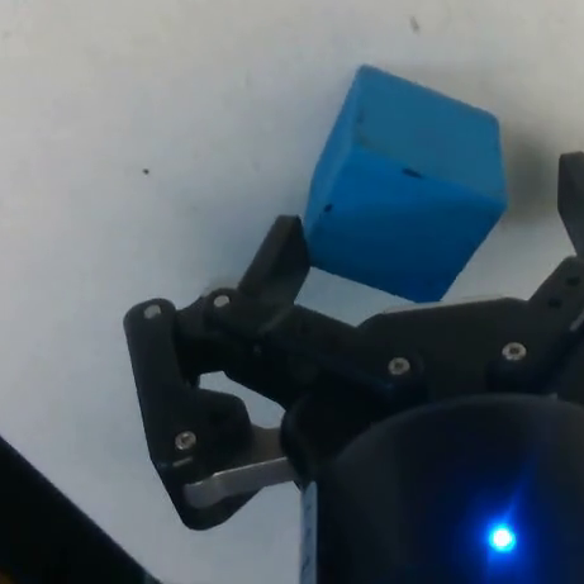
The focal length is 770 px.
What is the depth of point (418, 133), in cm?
23.1
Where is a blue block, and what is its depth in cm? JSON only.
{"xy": [406, 183], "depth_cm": 22.1}
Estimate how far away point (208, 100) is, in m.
0.27
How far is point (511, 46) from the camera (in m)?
0.24
